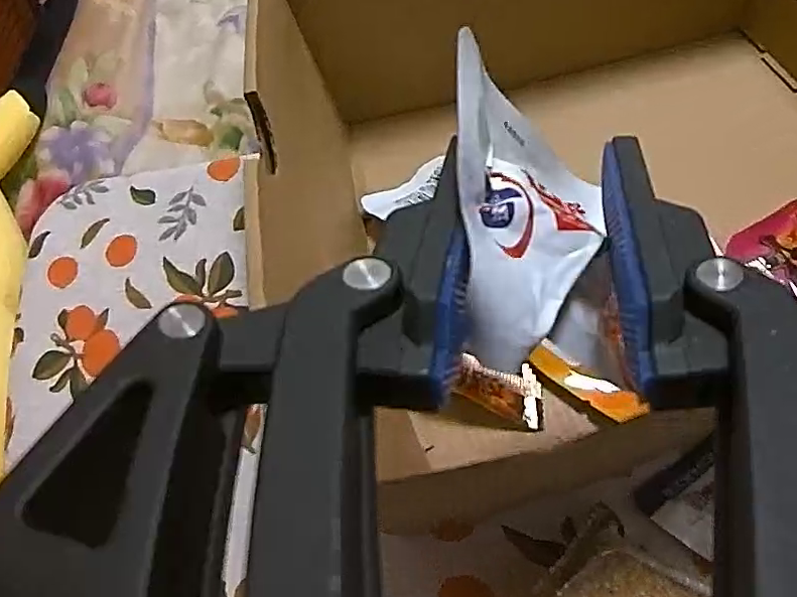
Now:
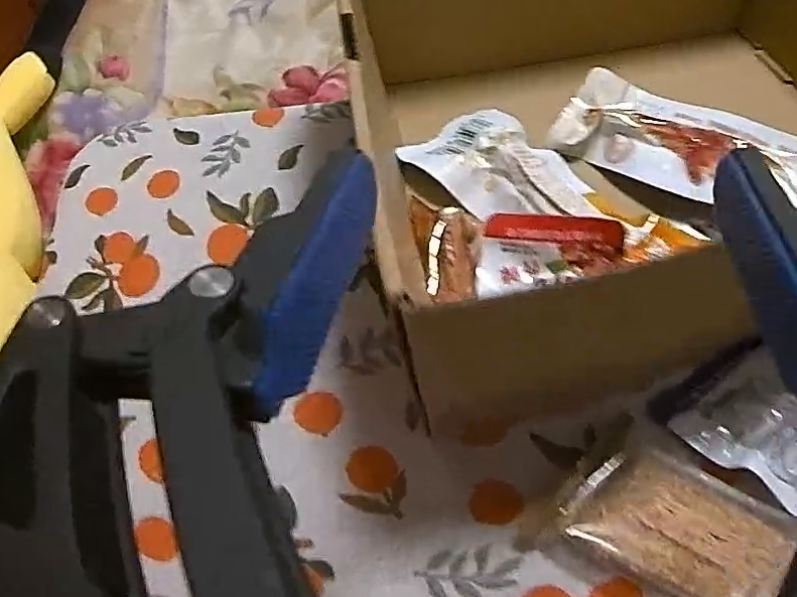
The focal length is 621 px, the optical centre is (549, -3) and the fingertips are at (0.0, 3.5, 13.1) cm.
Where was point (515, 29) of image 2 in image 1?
[487, 52]
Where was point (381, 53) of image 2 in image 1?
[336, 91]
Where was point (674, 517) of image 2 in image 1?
out of view
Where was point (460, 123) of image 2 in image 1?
[431, 165]
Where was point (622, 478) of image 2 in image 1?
[597, 582]
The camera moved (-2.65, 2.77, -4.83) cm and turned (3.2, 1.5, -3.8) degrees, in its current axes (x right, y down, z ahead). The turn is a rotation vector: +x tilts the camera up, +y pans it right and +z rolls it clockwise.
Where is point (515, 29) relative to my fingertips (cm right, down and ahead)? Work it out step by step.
In image 1: (487, 52)
Lens distortion: small
Corrected for the turn = (487, 52) rotated by (-3.2, -1.5, 3.8) degrees = (465, 83)
Shift in y = 83 - 29 = 54 px
Pixels from centre = 83 - (-3) = 86 px
Depth = (focal length · move down - pixels from centre · move ahead) / shift = (621 · 2.77 - 86 · (-4.83)) / 54 = (1720.17 - (-415.38)) / 54 = 2135.55 / 54 = 39.5 cm
Right of the camera = (x - centre x) · depth / focal length = (515 - 549) · 39.5 / 621 = -2.2 cm
Down from the camera = (y - centre y) · depth / focal length = (29 - (-3)) · 39.5 / 621 = 2.0 cm
Offset = (right, down, depth) - fingertips = (-2.2, 2.0, 39.5) - (0.0, 3.5, 13.1) = (-2.2, -1.5, 26.4) cm
Between the fingers? no
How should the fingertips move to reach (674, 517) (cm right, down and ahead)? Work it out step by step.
In image 1: out of view, so can't triangulate
Depth by eye ≈ 15.7 cm
Right of the camera ≈ 4.4 cm
Down from the camera ≈ 18.3 cm
Offset = (right, down, depth) - fingertips = (4.4, 18.3, 15.7) - (0.0, 3.5, 13.1) = (4.4, 14.8, 2.6) cm
Between the fingers? no
